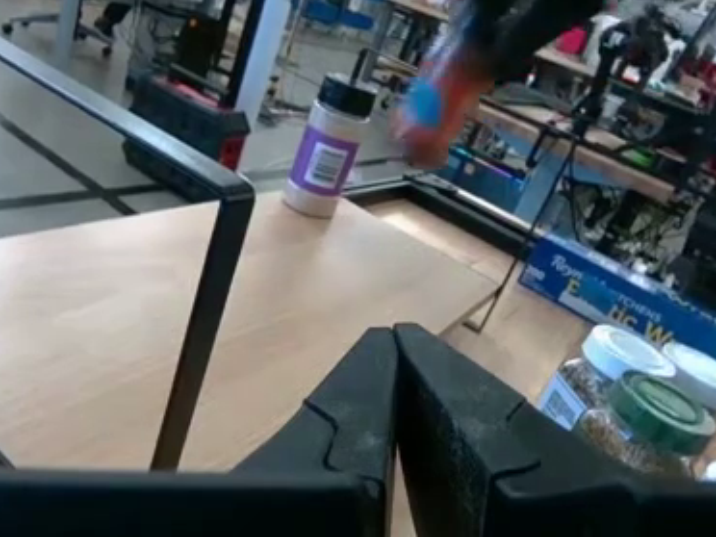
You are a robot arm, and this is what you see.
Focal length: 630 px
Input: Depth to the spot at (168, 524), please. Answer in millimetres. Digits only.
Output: 34
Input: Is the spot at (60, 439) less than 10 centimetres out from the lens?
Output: no
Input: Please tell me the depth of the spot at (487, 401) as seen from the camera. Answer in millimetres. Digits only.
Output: 75
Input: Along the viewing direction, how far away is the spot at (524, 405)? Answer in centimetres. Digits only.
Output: 7.5
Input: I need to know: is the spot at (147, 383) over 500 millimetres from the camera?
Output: no
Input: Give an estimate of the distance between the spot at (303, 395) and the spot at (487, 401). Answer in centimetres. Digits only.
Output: 23.0
